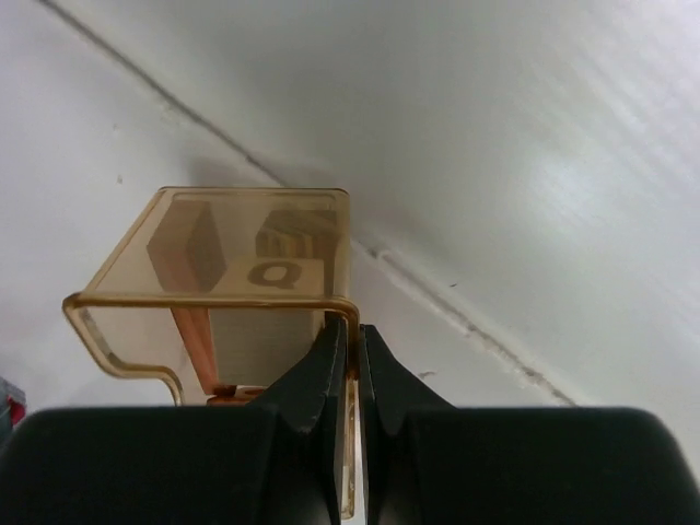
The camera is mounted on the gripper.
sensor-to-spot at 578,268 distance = 6 inches.
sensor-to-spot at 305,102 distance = 6 inches.
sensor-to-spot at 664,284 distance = 6 inches.
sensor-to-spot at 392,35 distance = 5 inches.
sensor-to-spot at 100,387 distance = 16 inches.
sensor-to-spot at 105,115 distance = 7 inches.
